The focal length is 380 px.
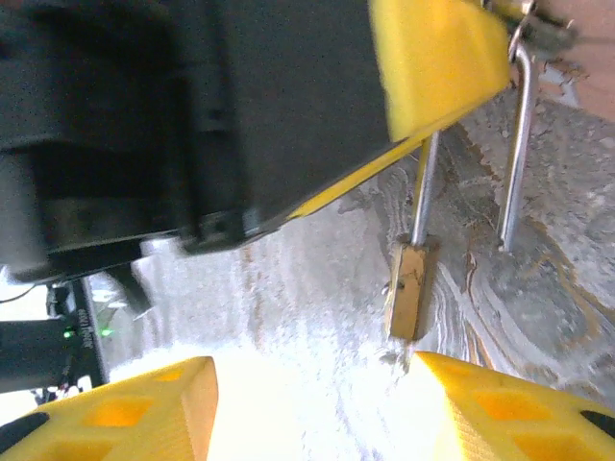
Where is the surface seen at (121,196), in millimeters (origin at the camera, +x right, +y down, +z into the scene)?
(-37, -7, 74)

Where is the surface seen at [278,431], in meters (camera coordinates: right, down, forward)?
(-0.016, 0.101, 0.187)

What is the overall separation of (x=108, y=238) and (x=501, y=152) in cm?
13.3

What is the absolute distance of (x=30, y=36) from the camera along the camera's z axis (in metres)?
0.059

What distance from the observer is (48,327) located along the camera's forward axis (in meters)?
0.324

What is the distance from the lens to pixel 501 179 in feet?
0.454

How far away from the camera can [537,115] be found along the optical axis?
133 millimetres

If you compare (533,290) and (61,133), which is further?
(533,290)

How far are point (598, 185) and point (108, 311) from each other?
358mm

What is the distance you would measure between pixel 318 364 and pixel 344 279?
0.043 m

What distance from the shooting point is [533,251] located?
0.419 ft

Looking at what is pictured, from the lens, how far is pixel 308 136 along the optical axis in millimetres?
70

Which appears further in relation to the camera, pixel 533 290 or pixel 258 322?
pixel 258 322

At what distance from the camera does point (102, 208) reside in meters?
0.070

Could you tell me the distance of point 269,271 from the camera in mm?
210

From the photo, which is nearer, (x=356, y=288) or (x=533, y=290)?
(x=533, y=290)

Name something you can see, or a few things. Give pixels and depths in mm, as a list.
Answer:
- silvery shackle [517, 134]: 87 mm

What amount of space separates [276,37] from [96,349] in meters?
0.350
